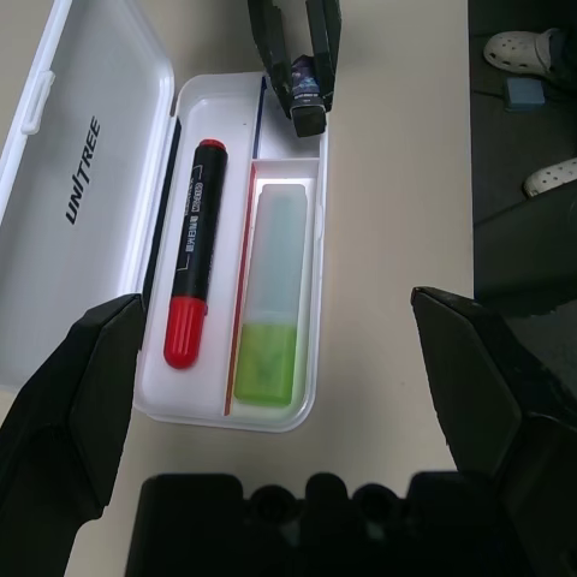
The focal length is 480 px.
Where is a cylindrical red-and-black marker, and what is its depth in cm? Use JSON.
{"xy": [188, 309], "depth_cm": 22.7}
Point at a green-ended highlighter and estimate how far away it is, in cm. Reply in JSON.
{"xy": [271, 313], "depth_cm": 22.8}
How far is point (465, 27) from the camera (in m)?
0.282
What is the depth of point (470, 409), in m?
0.091
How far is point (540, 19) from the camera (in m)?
1.132
